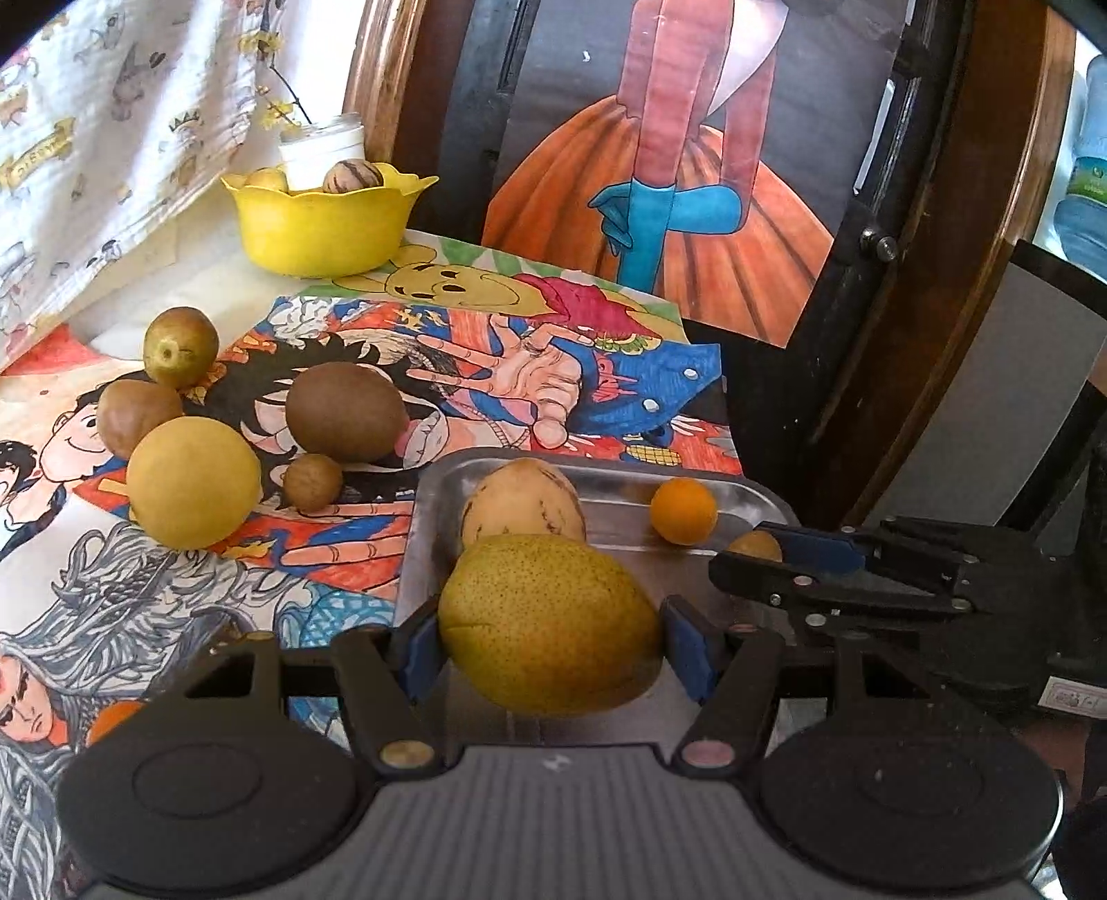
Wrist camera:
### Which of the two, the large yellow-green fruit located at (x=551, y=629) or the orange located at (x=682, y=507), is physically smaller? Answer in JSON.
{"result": "orange"}

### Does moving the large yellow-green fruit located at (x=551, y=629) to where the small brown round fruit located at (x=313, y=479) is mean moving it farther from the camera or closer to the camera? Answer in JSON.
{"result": "farther"}

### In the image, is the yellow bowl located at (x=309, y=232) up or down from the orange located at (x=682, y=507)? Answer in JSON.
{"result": "up"}

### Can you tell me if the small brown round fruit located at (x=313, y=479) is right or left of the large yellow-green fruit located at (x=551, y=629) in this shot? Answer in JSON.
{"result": "left"}

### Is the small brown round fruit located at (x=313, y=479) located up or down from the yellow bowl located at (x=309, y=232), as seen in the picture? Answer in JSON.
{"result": "down"}

